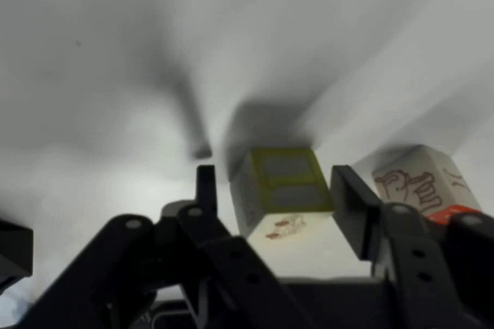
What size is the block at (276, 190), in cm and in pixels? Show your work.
Actual size: about 4.1 cm
Edges: (262, 148), (294, 241)
Size in pixels = sqrt((294 - 262)^2 + (241 - 148)^2) = 98 px
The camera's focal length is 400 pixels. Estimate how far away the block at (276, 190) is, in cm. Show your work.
Distance = focal length * actual size / size in pixels = 400 * 4.1 / 98 = 16.7 cm
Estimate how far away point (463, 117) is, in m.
0.173
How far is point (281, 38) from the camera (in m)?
0.120
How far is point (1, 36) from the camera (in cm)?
10.4
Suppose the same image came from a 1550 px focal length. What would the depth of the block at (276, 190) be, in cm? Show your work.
Distance = focal length * actual size / size in pixels = 1550 * 4.1 / 98 = 64.8 cm
